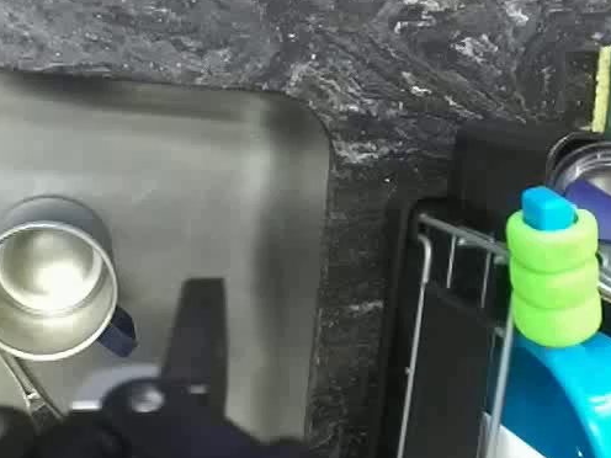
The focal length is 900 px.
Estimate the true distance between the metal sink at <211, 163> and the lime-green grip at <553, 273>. approximately 35.4 centimeters
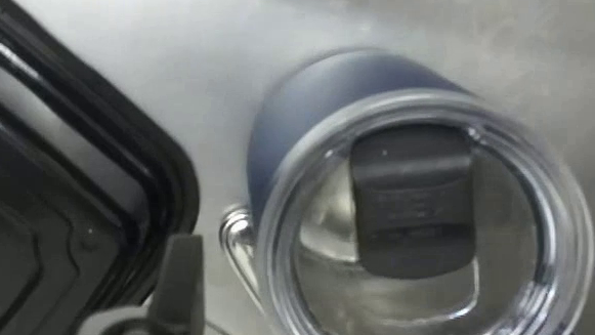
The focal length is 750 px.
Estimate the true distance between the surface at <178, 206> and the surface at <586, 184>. approximately 16.4 centimeters
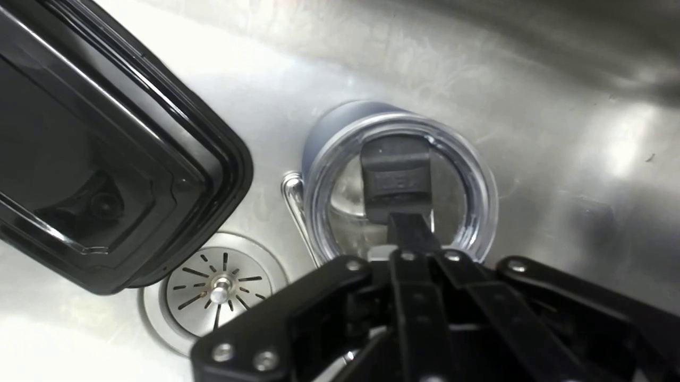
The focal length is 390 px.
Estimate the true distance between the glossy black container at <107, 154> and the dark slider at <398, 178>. approximately 15.9 centimeters
